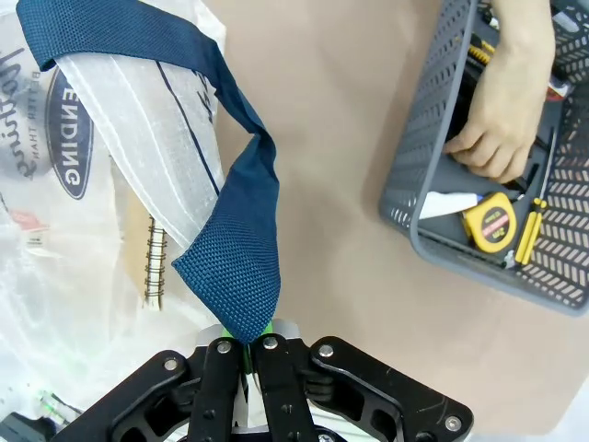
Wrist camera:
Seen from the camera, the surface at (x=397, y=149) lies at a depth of 322 millimeters.
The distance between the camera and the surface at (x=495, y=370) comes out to 350 millimeters.
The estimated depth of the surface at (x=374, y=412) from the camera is 87 millimeters.
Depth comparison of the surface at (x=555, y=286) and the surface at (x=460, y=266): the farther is the surface at (x=555, y=286).
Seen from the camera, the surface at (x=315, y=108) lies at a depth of 328 millimeters.
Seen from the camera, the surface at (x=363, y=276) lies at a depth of 348 millimeters.
